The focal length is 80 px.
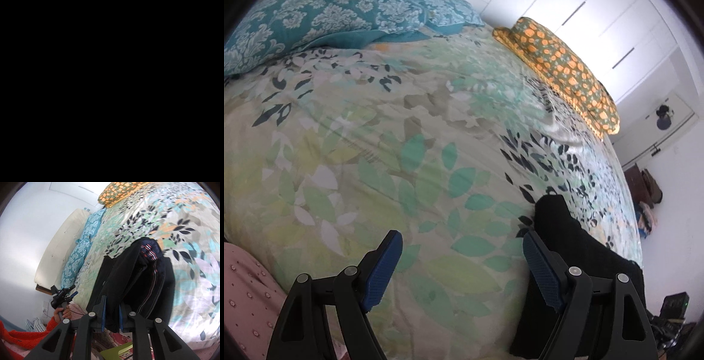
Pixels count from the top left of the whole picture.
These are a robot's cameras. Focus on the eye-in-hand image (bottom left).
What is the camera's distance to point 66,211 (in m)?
1.304

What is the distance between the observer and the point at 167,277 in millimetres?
156

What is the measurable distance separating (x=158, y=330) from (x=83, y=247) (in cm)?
98.7

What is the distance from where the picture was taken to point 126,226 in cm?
44.4

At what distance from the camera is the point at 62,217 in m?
1.225

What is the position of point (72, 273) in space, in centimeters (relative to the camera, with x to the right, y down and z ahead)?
(-42.5, -2.3, 85.4)

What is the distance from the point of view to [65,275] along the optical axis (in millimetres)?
864

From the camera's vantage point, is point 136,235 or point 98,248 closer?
point 136,235

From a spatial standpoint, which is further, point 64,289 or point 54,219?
point 54,219

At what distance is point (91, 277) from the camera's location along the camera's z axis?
54.7 cm

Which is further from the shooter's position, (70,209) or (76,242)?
(70,209)

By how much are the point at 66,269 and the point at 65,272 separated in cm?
4.0

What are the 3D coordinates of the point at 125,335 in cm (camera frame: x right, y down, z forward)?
(4.2, 18.1, 21.1)

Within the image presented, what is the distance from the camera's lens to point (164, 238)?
0.686 feet

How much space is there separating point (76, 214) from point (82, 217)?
0.466 ft

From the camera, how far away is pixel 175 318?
116 millimetres

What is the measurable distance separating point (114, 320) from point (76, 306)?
52.0cm
